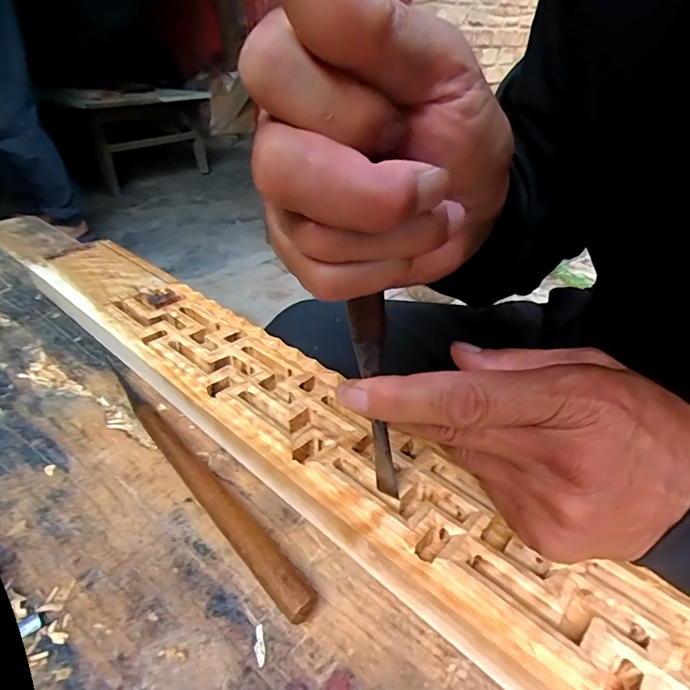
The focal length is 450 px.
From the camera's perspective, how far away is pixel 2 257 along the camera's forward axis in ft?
1.681

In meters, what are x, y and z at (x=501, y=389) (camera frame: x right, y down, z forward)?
(0.059, 0.017, 0.173)

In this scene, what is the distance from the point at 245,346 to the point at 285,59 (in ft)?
0.780

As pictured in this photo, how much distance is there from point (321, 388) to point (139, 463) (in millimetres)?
120

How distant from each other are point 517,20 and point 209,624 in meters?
2.348

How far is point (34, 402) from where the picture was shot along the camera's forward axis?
318mm

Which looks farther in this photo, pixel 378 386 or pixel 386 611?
pixel 386 611

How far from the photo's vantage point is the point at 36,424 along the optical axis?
0.988 feet

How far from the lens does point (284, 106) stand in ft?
0.404

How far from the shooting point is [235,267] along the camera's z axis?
5.228 ft

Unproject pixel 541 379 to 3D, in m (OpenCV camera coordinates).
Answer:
(0.075, 0.013, 0.174)

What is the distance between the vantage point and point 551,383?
172 mm

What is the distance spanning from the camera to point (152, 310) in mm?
370

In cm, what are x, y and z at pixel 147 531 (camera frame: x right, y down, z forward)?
(-10.4, 9.8, 24.0)

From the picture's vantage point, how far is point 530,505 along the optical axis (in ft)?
0.603

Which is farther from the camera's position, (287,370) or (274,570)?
(287,370)

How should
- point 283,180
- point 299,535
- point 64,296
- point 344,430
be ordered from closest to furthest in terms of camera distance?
point 283,180, point 299,535, point 344,430, point 64,296

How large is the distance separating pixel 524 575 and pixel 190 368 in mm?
229

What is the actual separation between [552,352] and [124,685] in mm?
237

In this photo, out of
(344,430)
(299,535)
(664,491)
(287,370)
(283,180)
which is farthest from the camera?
(287,370)

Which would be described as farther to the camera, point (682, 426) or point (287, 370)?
point (287, 370)

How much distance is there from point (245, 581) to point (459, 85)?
0.227m

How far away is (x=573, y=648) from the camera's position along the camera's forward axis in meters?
0.174
